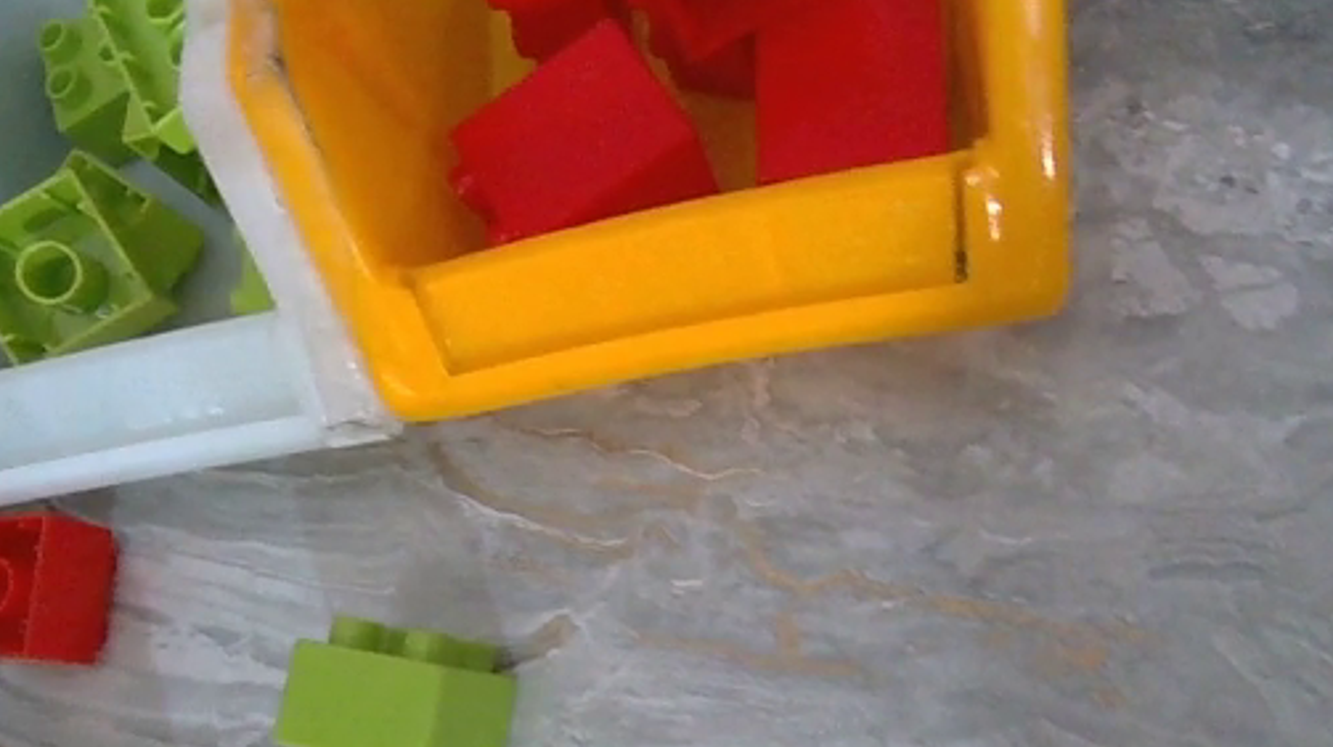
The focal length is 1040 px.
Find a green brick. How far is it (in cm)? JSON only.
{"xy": [396, 700], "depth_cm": 17.8}
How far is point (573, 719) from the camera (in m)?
0.201
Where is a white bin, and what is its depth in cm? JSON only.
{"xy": [102, 441], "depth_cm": 20.9}
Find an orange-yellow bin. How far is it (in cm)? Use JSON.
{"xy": [685, 287], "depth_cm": 16.9}
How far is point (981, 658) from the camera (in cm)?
18.0
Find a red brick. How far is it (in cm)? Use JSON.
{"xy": [19, 589], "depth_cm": 22.5}
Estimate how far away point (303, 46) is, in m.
0.167
